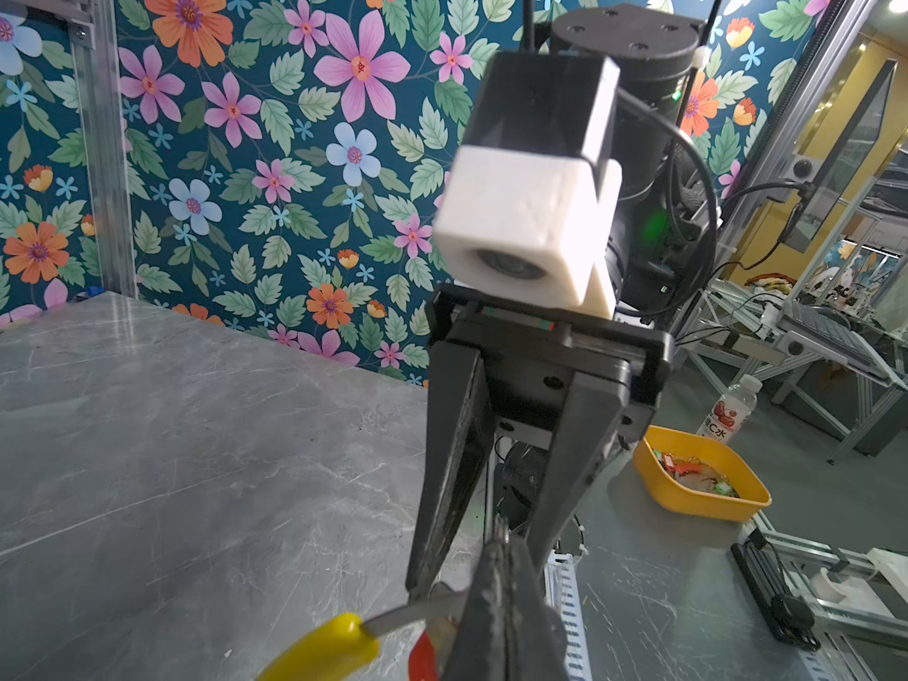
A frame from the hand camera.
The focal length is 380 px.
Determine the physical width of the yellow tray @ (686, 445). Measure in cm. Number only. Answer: 25.9
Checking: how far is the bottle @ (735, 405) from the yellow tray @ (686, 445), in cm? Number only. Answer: 15.0
